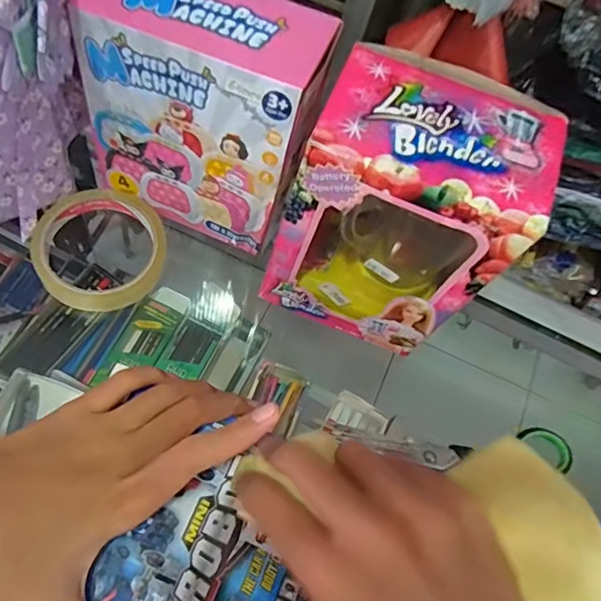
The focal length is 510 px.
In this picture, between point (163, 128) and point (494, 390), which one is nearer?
point (163, 128)

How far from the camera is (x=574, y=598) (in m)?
0.21

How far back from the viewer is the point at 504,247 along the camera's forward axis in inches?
9.89

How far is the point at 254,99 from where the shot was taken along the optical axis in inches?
10.43

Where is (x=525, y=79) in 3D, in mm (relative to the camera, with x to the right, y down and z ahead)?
(423, -428, 1140)

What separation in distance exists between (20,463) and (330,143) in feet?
0.64

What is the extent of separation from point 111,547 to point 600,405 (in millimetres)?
1744

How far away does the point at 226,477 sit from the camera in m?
0.24

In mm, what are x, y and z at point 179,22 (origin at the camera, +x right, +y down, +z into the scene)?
(-64, -138, 261)

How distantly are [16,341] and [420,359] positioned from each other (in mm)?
1393

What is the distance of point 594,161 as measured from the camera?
41.22 inches

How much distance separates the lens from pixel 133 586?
20.8 cm

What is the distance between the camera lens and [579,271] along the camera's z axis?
4.282 ft

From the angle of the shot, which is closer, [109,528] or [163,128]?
[109,528]

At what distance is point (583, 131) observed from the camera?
3.334 feet

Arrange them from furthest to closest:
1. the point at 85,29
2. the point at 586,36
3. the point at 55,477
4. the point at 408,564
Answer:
the point at 586,36
the point at 85,29
the point at 55,477
the point at 408,564

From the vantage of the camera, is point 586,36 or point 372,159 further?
point 586,36

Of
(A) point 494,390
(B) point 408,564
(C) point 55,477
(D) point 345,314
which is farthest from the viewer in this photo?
(A) point 494,390

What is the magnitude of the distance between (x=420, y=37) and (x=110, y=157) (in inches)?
28.88

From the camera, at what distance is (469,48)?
917 millimetres

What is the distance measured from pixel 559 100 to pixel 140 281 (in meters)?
1.01

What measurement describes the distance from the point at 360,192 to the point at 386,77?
60 mm

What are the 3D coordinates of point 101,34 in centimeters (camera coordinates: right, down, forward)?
(-10.6, -13.7, 26.1)
